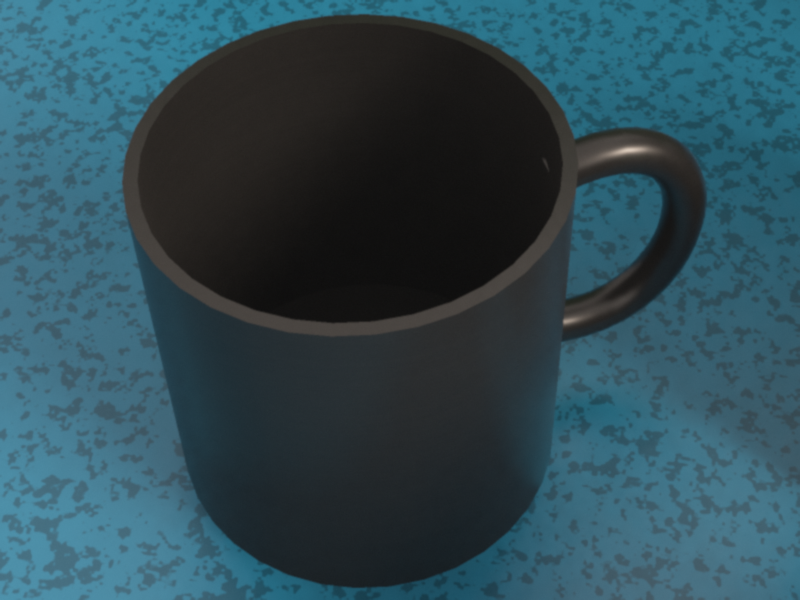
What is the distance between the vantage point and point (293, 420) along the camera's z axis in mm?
284

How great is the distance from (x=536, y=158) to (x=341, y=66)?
0.049 metres

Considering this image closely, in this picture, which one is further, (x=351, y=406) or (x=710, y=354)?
(x=710, y=354)

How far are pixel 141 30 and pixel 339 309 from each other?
0.440 ft

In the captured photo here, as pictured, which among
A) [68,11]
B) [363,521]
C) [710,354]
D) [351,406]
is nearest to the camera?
[351,406]

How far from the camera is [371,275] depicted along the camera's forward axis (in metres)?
0.381

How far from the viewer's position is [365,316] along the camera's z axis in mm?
376

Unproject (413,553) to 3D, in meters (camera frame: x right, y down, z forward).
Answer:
(0.003, 0.055, 0.322)

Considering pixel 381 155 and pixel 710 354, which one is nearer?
pixel 381 155

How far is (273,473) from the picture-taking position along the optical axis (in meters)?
0.301

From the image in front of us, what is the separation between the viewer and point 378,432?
0.285 metres

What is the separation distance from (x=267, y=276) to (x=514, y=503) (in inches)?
3.40

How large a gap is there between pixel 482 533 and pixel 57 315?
0.130 m

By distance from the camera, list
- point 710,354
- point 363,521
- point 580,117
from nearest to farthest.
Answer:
point 363,521 → point 710,354 → point 580,117

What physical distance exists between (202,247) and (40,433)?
0.065 m

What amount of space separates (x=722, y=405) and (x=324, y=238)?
0.348 ft

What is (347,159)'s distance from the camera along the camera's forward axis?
0.349 metres

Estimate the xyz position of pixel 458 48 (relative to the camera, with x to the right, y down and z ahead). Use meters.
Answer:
(0.012, -0.054, 0.315)

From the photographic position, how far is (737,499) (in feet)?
1.127

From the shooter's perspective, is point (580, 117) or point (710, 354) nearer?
point (710, 354)

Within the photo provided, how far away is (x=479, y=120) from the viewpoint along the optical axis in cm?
32.6

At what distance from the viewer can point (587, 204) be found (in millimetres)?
406

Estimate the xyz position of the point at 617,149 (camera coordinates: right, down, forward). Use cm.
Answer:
(4.5, -3.1, 30.8)
